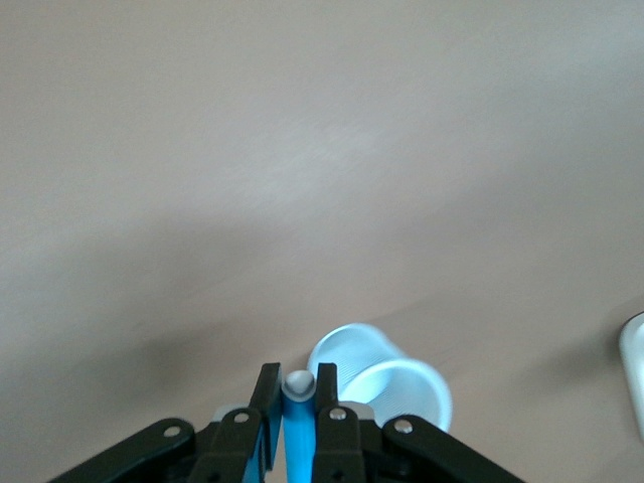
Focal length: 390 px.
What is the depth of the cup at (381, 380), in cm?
32.9
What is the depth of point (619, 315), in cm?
43.1
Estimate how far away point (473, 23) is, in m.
0.367
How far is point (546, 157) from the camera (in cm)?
39.5
